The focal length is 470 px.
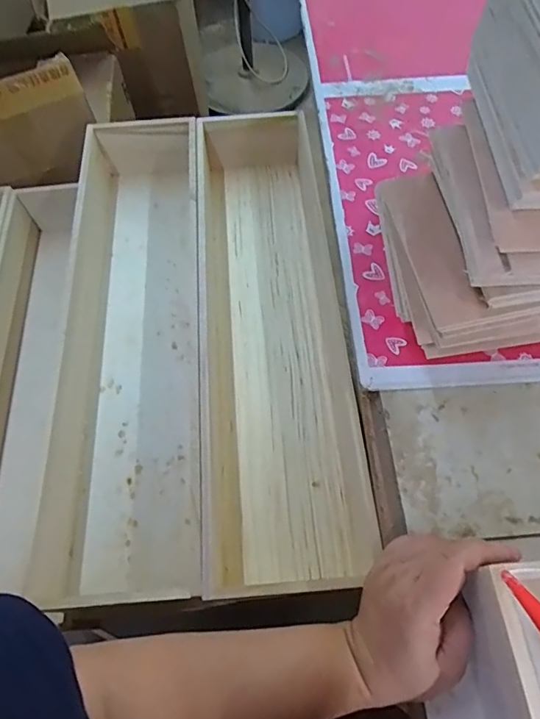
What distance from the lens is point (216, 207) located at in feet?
2.06

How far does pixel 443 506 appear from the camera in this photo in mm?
361

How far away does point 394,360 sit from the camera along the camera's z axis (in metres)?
0.41

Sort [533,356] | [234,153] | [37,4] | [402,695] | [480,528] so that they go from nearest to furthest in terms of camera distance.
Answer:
[402,695] < [480,528] < [533,356] < [234,153] < [37,4]

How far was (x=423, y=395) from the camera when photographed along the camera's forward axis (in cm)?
40.2

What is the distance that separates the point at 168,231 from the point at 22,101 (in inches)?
10.25

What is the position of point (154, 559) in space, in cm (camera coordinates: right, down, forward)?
(-10.7, 18.6, 43.9)

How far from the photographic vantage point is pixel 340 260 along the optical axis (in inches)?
18.20

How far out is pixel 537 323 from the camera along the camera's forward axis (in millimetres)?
354

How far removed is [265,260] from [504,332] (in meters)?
0.32

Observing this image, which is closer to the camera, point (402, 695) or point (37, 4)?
point (402, 695)

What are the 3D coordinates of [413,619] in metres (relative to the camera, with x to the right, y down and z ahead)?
(0.087, 0.158, 0.287)

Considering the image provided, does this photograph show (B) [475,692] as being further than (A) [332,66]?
No

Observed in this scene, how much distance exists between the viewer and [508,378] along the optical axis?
1.330ft

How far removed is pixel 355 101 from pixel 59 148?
1.484ft

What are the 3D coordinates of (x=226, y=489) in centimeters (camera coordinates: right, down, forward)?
(-4.3, 12.7, 46.2)

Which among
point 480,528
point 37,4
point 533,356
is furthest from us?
point 37,4

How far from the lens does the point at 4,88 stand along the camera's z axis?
1.932 ft

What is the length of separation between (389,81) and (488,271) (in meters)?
0.39

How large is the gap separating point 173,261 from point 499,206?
382 mm

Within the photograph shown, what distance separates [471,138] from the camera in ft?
1.14

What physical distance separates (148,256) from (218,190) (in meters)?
0.14

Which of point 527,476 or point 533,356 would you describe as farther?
point 533,356
